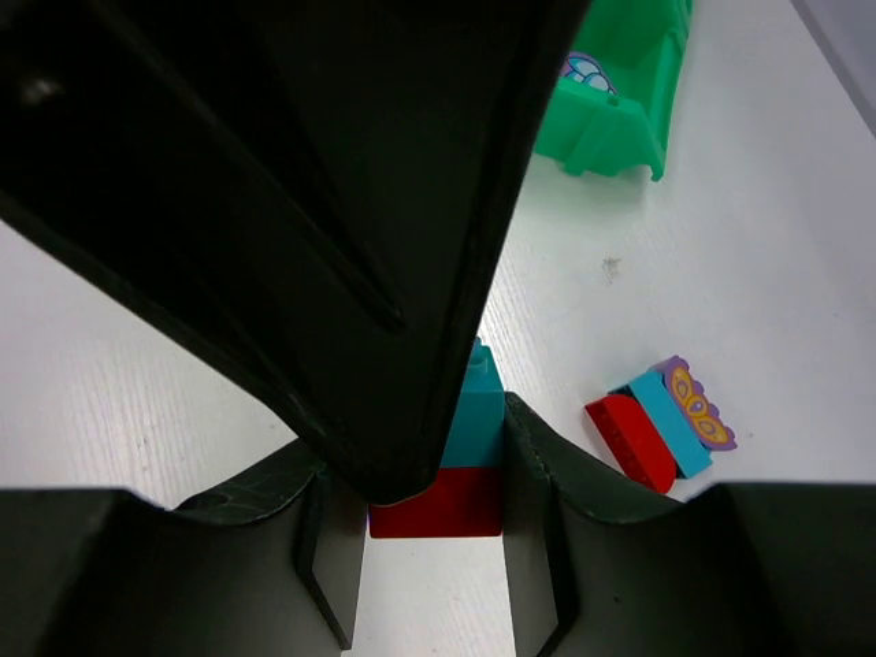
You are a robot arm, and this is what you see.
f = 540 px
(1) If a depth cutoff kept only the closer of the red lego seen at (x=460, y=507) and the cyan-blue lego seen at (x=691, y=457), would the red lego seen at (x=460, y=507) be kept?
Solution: Yes.
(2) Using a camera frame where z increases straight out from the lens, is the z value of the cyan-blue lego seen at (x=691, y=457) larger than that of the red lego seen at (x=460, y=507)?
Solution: Yes.
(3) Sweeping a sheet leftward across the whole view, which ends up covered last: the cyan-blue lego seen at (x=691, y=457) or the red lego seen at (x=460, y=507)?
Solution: The red lego.
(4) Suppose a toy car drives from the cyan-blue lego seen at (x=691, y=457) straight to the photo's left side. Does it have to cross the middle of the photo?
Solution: Yes.
